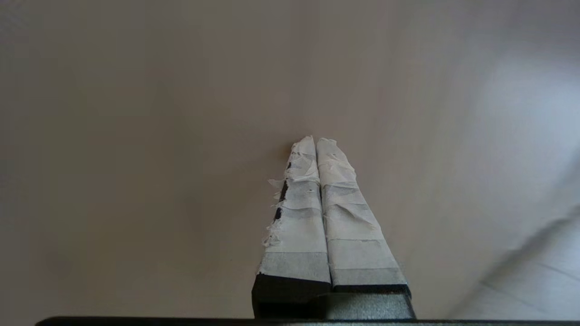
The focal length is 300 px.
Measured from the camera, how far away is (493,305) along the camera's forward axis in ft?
2.727
